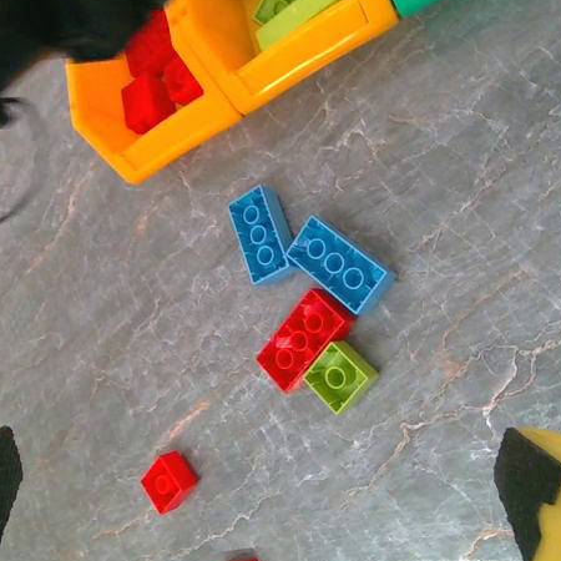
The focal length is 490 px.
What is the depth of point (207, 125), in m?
0.360
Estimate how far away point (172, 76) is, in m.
0.397
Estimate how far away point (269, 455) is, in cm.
34.3
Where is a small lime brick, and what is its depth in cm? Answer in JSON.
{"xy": [339, 375], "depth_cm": 30.5}
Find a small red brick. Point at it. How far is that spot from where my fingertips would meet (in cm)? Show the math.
Where the fingertips would meet: pixel (256, 449), depth ≈ 9.3 cm
Small red brick: pixel (171, 480), depth ≈ 36.9 cm
Forward = object depth - fingertip depth = 36.9 - 9.3 = 27.6 cm
Right of the fingertips ≈ -6.4 cm
Down from the fingertips ≈ 12.8 cm
Straight-line distance = √(forward² + right² + down²) = √(27.6² + (-6.4)² + 12.8²) = 31.1 cm
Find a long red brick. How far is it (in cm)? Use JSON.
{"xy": [302, 335], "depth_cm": 31.8}
